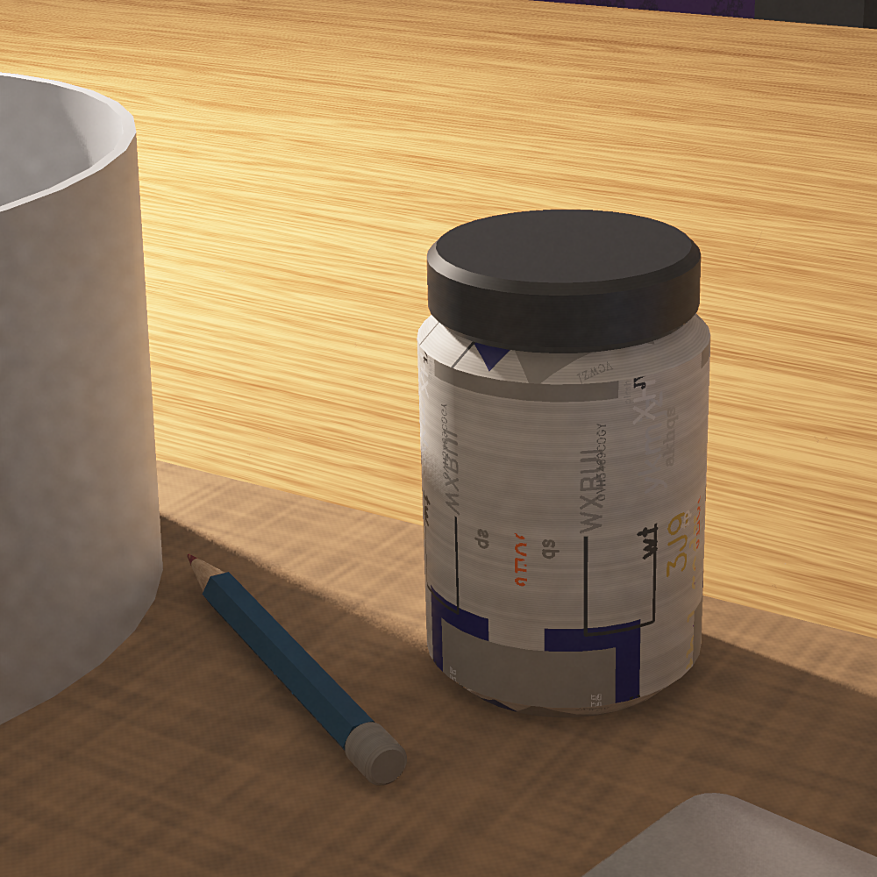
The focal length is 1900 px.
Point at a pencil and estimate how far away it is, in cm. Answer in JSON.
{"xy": [303, 677], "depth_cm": 42.2}
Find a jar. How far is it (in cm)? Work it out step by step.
Location: (564, 459)
Opposite edges: (564, 210), (564, 716)
Apparent size = 716 - 210 = 506 px
True size ~ 11.2 cm
Distance = focal length * true size / apparent size = 1900 * 11.2 / 506 = 42.1 cm
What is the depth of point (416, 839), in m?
0.378
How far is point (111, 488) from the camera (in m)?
0.442
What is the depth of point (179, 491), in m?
0.540
